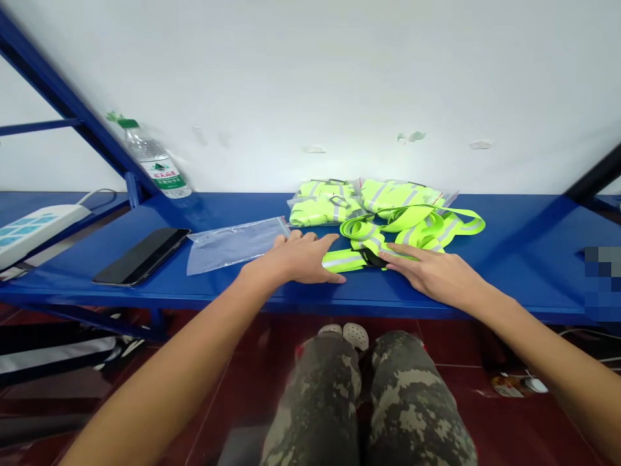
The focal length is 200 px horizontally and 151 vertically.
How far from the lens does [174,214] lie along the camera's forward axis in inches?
26.03

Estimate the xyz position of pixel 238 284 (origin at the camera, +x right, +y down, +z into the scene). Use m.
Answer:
(-0.070, 0.068, 0.208)

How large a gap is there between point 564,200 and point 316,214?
680 mm

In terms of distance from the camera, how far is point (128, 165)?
553 mm

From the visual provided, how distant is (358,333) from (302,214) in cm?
80.4

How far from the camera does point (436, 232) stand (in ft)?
1.144

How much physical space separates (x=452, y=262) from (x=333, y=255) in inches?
6.71

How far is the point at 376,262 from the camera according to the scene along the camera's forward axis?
0.316m

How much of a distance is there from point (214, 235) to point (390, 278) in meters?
0.341

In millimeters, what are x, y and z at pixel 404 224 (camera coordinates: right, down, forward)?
(172, -21, 355)

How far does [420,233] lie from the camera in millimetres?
334

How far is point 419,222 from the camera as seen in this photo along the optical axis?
13.45 inches

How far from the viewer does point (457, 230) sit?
0.357 m

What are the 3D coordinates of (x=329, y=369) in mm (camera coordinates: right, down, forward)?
(38, 343, 383)

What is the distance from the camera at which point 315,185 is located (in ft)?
1.679

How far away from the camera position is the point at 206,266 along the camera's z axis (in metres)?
0.350
